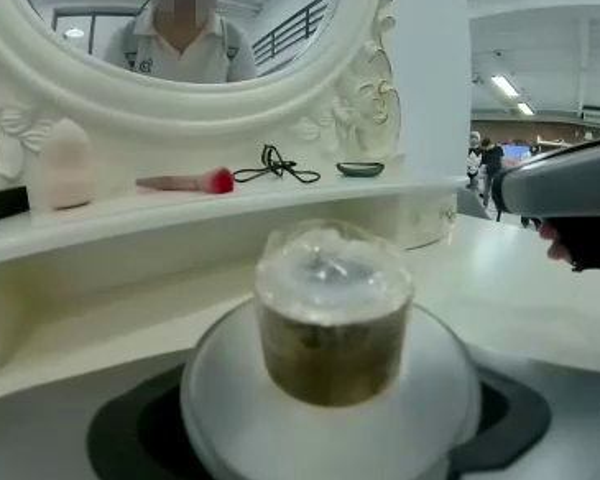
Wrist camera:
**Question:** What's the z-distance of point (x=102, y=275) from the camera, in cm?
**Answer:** Approx. 20.1 cm

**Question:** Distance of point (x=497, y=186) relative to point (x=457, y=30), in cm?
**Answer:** Approx. 73.4 cm

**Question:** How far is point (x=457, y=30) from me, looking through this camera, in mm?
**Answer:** Approx. 469 mm

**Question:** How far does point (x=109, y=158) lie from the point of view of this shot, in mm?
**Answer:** Approx. 188 mm

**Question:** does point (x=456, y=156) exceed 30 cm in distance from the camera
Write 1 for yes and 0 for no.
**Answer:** 1

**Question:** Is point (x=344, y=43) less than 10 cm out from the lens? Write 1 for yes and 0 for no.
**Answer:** 0

